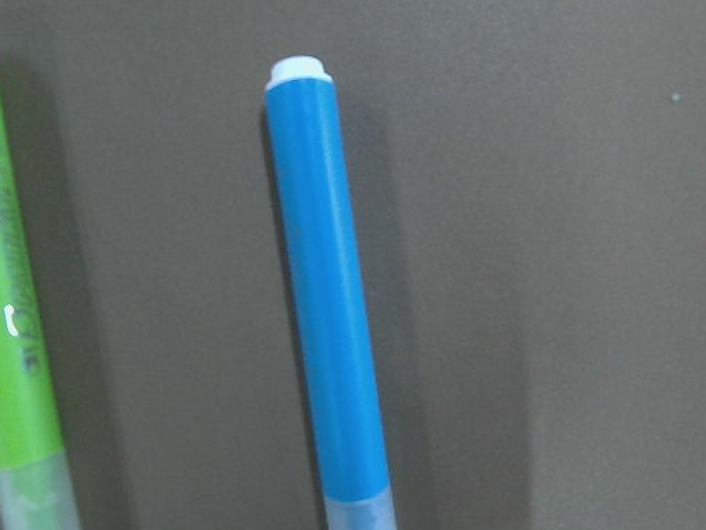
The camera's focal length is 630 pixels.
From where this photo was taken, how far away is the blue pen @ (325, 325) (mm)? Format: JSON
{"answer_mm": 136}
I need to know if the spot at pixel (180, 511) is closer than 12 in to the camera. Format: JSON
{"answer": true}
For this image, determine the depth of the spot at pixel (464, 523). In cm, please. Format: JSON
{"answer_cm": 15.2}
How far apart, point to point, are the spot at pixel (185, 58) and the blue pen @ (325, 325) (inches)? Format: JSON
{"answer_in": 2.8}
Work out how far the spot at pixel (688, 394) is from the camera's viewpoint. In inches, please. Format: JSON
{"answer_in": 6.1}
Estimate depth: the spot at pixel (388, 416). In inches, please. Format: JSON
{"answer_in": 6.0}
